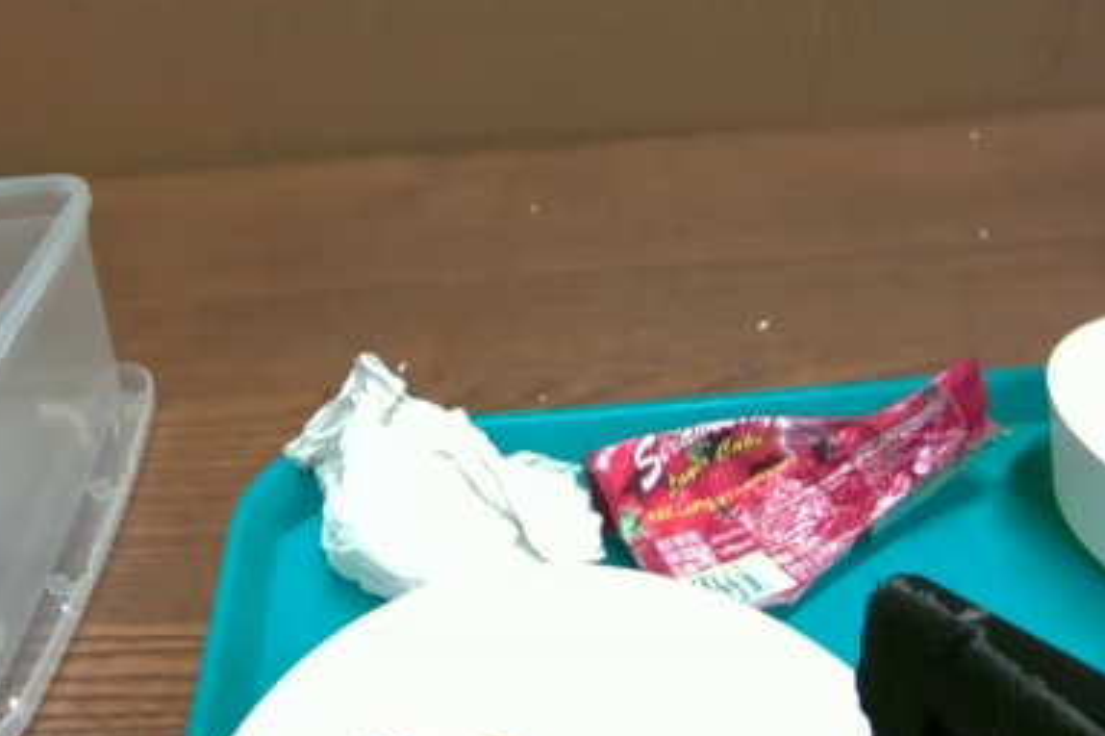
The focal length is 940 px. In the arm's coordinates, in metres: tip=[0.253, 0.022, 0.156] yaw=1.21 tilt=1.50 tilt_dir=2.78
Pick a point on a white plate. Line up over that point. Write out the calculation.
White plate: pixel (604, 665)
Spot straight below the gripper: below the image
Offset right in the image ≈ 0.039 m
Offset up in the image ≈ 0.103 m
Image right, in the arm's axes = (cos(yaw), sin(yaw)) = (cos(1.21), sin(1.21)) = (0.353, 0.936)
Image up, in the arm's axes = (-sin(yaw), cos(yaw)) = (-0.936, 0.353)
Move = offset right * image right + offset up * image up = 0.039 * (0.353, 0.936) + 0.103 * (-0.936, 0.353) = (-0.083, 0.073) m
New position = tip + move = (0.253, 0.022) + (-0.083, 0.073) = (0.170, 0.095) m
Length of the move = sqrt((-0.083)^2 + 0.073^2) = 0.111 m
Lined up already (within 0.02 m)? 0.111 >= 0.02, so no
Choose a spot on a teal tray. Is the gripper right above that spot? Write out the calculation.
Teal tray: pixel (982, 538)
Spot straight below the gripper: below the image
Offset right in the image ≈ 0.169 m
Offset up in the image ≈ 0.152 m
Image right, in the arm's axes = (cos(yaw), sin(yaw)) = (cos(1.21), sin(1.21)) = (0.353, 0.936)
Image up, in the arm's axes = (-sin(yaw), cos(yaw)) = (-0.936, 0.353)
Move = offset right * image right + offset up * image up = 0.169 * (0.353, 0.936) + 0.152 * (-0.936, 0.353) = (-0.083, 0.212) m
New position = tip + move = (0.253, 0.022) + (-0.083, 0.212) = (0.170, 0.234) m
Length of the move = sqrt((-0.083)^2 + 0.212^2) = 0.228 m
Lined up (within 0.02 m)? 0.228 >= 0.02, so no
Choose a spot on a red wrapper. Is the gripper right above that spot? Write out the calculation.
Red wrapper: pixel (740, 497)
Spot straight below the gripper: below the image
Offset right in the image ≈ 0.093 m
Offset up in the image ≈ 0.162 m
Image right, in the arm's axes = (cos(yaw), sin(yaw)) = (cos(1.21), sin(1.21)) = (0.353, 0.936)
Image up, in the arm's axes = (-sin(yaw), cos(yaw)) = (-0.936, 0.353)
Move = offset right * image right + offset up * image up = 0.093 * (0.353, 0.936) + 0.162 * (-0.936, 0.353) = (-0.119, 0.144) m
New position = tip + move = (0.253, 0.022) + (-0.119, 0.144) = (0.134, 0.166) m
Length of the move = sqrt((-0.119)^2 + 0.144^2) = 0.187 m
Lined up (within 0.02 m)? 0.187 >= 0.02, so no
